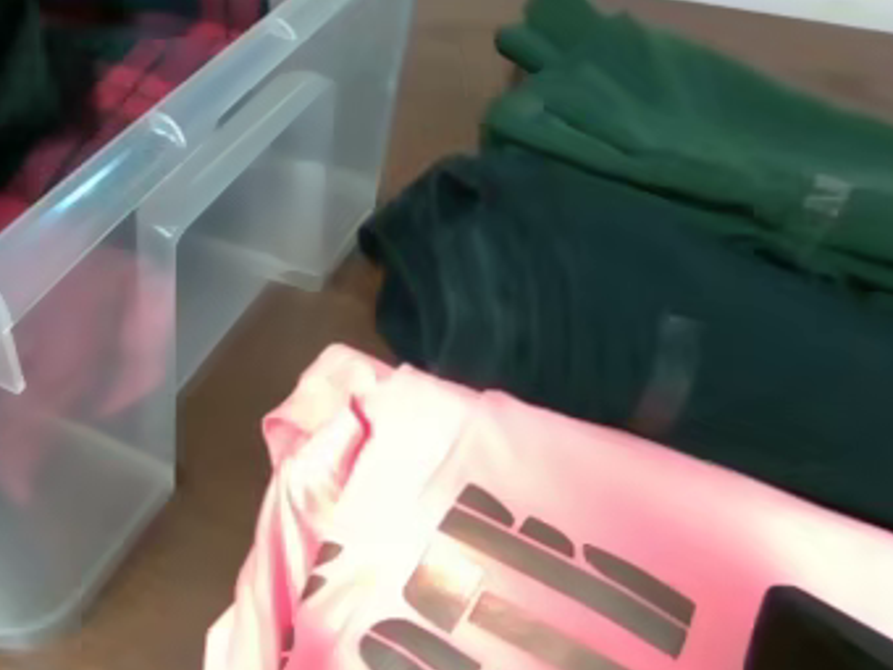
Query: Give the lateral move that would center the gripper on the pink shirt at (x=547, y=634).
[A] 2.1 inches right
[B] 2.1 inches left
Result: [A]
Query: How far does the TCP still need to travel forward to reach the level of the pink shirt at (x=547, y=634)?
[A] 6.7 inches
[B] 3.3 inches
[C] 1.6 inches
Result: [B]
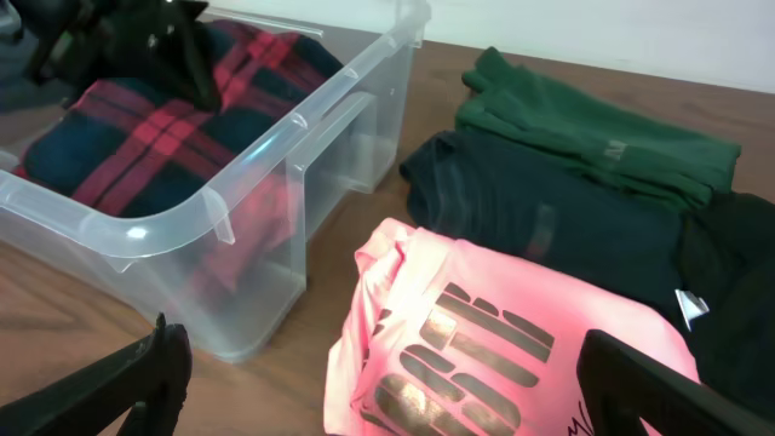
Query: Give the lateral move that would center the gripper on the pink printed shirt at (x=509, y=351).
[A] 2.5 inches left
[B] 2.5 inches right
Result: [B]
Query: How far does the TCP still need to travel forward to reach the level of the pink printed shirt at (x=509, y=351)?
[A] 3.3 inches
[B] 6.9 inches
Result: [A]
